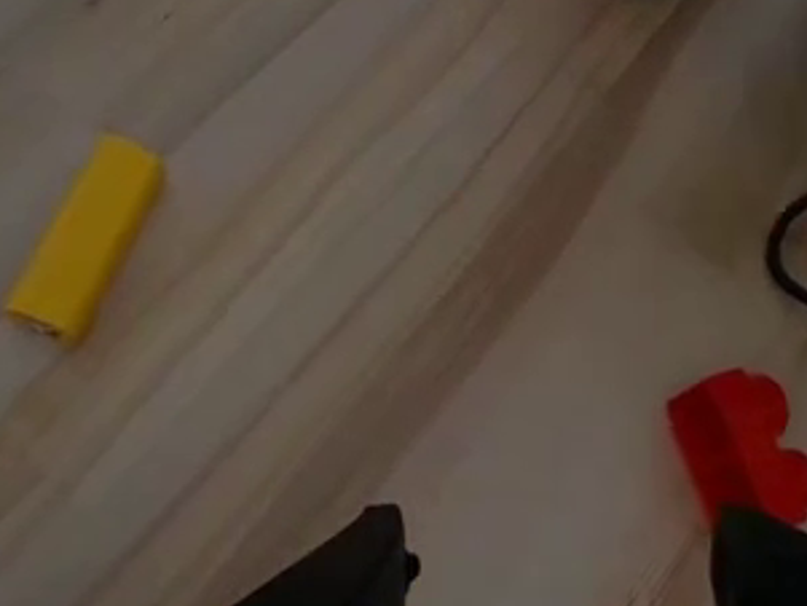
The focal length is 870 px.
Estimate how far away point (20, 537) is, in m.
0.282
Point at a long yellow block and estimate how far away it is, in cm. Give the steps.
Location: (95, 229)
Edges: (55, 219), (123, 256)
Span in the image = sqrt((123 - 55)^2 + (256 - 219)^2) = 77 px
True span: about 2.6 cm
Depth = focal length * true span / span in the image = 870 * 2.6 / 77 = 29.4 cm
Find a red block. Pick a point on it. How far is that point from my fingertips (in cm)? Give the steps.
Where the fingertips would meet: pixel (571, 553), depth: about 11.0 cm
Red block: pixel (749, 473), depth: about 32.3 cm
Ahead = object depth - fingertip depth = 32.3 - 11.0 = 21.3 cm
Right of the fingertips: about 8.6 cm
Down from the fingertips: about 0.8 cm
Total distance = sqrt(ahead^2 + right^2 + down^2) = sqrt(21.3^2 + 8.6^2 + 0.8^2) = 23.0 cm
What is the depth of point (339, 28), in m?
0.372
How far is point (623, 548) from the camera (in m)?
0.336
